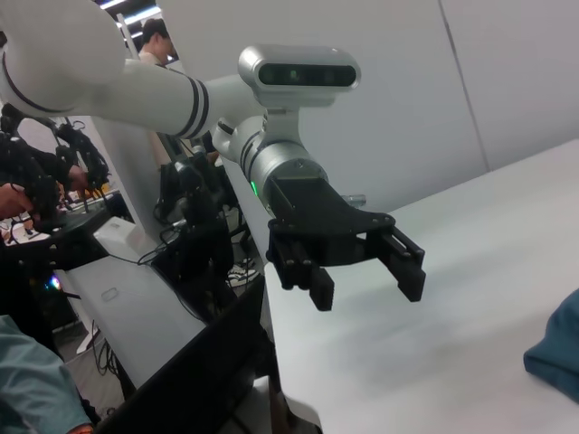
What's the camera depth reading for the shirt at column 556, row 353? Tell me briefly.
It's roughly 35.4 cm from the lens.
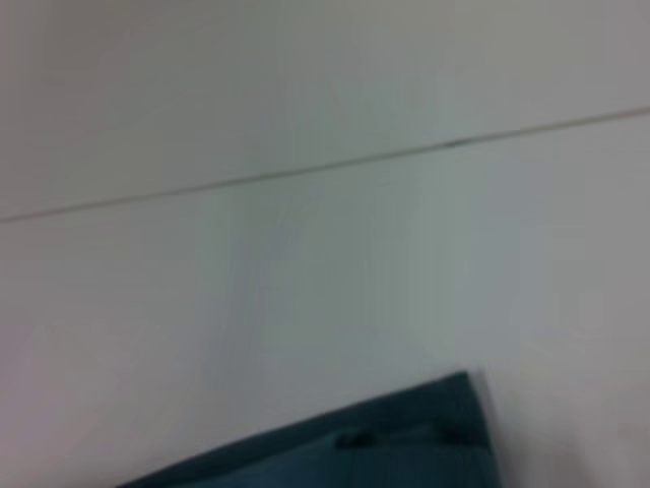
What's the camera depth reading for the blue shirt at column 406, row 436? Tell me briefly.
It's roughly 24.9 cm from the lens.
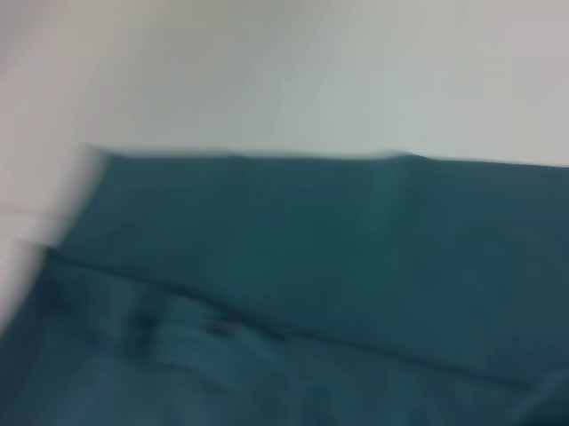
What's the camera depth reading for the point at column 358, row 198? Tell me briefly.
It's roughly 47.8 cm from the lens.
